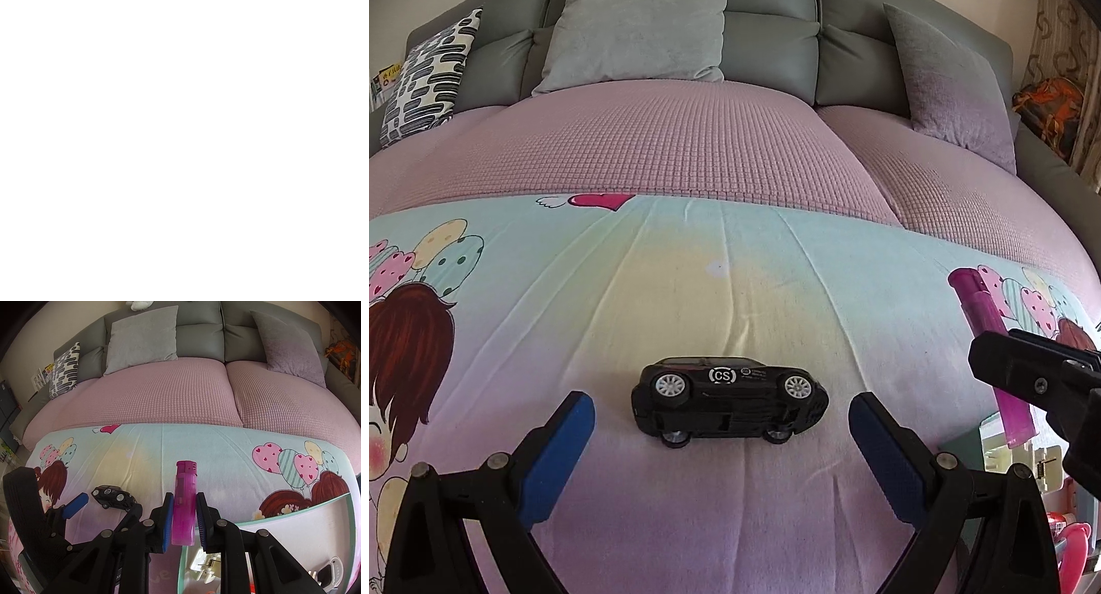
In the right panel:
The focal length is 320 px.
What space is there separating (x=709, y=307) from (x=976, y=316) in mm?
126

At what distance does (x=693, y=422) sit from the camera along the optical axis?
0.106 meters

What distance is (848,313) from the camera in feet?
0.552

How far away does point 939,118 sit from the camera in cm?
49.8

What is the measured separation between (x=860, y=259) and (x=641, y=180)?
0.193 m

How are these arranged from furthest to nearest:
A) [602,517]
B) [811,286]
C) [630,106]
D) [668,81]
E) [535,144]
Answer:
[668,81] → [630,106] → [535,144] → [811,286] → [602,517]

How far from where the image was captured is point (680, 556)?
85 mm

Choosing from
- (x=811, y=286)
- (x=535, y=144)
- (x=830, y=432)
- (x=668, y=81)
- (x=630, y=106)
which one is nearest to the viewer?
(x=830, y=432)

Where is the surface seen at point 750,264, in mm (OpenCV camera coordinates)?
(9, -18, 182)

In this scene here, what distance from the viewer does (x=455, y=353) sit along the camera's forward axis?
116 millimetres

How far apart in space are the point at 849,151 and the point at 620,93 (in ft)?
1.192

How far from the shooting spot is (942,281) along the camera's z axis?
20.0 centimetres

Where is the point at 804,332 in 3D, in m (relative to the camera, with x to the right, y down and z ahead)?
(0.035, 0.018, 0.156)

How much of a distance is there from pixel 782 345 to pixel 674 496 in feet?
0.279

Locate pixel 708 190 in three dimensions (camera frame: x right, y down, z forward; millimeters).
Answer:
(-22, -92, 260)

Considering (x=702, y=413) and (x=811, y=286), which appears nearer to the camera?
(x=702, y=413)

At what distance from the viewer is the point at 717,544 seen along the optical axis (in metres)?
0.091

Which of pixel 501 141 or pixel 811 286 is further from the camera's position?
pixel 501 141

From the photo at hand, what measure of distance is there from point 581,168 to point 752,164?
6.65 inches

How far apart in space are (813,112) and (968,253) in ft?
1.440

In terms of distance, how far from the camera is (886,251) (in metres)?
0.212

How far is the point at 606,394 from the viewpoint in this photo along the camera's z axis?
122 mm

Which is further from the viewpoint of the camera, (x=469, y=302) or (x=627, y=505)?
(x=469, y=302)
